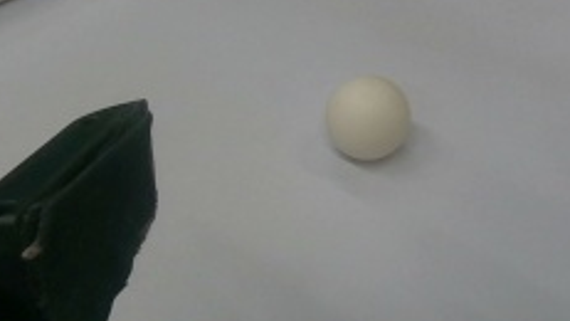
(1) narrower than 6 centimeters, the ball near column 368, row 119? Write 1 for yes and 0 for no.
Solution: 1
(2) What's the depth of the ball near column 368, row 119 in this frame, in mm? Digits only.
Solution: 240
